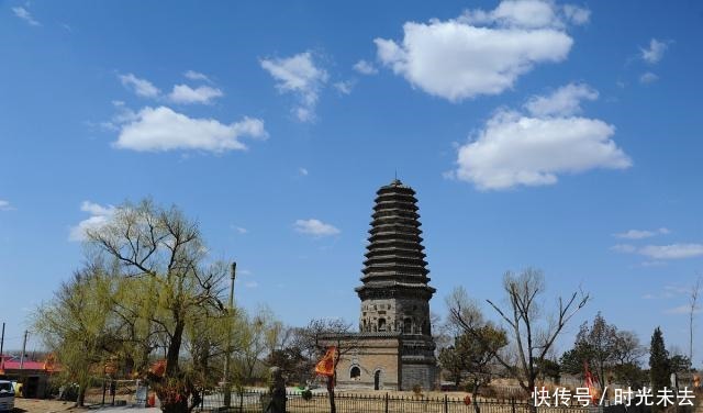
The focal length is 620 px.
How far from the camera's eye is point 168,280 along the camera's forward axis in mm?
19297

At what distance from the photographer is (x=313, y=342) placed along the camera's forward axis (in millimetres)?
53938

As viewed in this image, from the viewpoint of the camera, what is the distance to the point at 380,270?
50.5 metres

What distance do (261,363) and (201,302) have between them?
858cm

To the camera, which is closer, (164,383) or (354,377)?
(164,383)

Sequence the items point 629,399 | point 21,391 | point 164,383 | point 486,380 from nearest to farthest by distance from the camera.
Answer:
point 164,383 → point 629,399 → point 21,391 → point 486,380

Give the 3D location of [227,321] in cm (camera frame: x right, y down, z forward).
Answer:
(-388, 360, 1950)

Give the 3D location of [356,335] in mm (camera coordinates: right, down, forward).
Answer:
(372, 9712, 46781)

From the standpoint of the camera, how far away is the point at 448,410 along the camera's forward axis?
3088 centimetres

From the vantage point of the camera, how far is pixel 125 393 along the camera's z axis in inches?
1467

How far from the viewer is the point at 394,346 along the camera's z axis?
46156mm

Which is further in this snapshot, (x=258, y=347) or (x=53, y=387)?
(x=53, y=387)

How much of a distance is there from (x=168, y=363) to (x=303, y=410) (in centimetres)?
1211

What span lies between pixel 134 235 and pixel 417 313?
31.9 m

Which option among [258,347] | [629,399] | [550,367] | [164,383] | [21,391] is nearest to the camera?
[164,383]

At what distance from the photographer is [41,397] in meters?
33.3

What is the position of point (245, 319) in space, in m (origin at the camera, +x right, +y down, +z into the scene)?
(-3.48, 3.70, 20.41)

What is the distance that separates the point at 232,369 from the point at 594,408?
41.6 feet

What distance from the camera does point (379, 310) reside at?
49.3m

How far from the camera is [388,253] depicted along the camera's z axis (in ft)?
167

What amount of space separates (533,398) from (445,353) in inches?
1210

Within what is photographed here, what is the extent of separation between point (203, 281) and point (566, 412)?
17.8 m

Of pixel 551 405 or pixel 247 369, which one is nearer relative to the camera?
pixel 247 369
